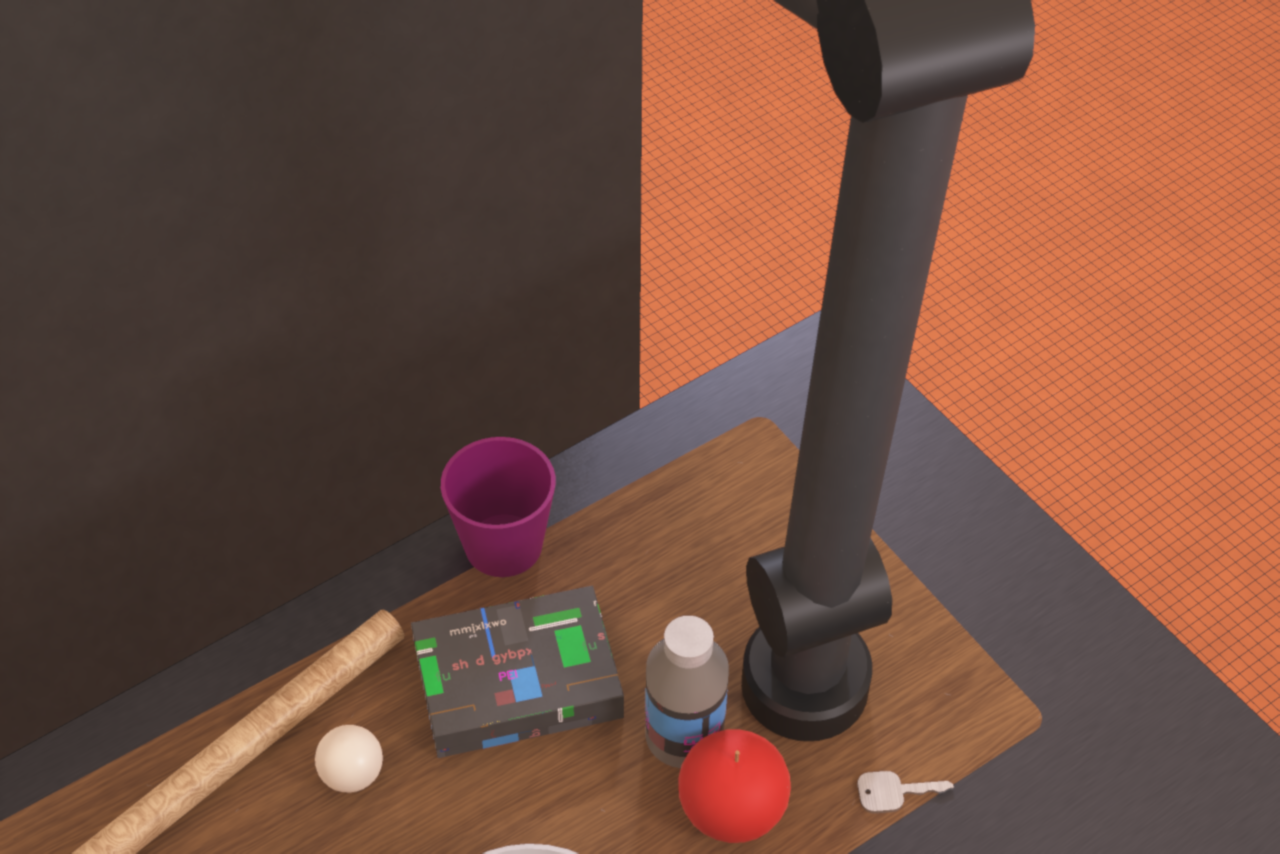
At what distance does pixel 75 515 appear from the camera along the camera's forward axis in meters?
1.54

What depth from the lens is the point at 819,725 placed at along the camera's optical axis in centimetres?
122.6

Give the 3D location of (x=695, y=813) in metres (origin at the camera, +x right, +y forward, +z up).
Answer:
(0.034, 1.169, -0.240)

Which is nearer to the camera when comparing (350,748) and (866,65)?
(866,65)

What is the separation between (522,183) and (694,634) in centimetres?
57.2

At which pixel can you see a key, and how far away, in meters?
[891, 791], 1.219 meters

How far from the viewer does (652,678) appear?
3.859ft

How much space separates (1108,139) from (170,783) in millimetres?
2023

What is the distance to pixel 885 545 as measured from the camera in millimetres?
1346

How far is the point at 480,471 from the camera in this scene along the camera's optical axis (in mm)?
1323

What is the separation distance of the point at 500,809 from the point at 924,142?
57.7cm

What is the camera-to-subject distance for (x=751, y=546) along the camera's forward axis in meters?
1.34

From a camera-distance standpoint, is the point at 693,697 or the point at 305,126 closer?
the point at 693,697

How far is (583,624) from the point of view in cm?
126.8

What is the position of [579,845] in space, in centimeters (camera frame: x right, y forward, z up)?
(-3.8, 119.9, -26.6)

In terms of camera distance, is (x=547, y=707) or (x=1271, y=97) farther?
(x=1271, y=97)

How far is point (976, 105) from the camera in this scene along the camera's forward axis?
2873mm

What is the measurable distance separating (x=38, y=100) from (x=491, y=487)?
1.316 ft

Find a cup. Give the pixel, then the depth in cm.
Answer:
[499, 498], 134.5 cm
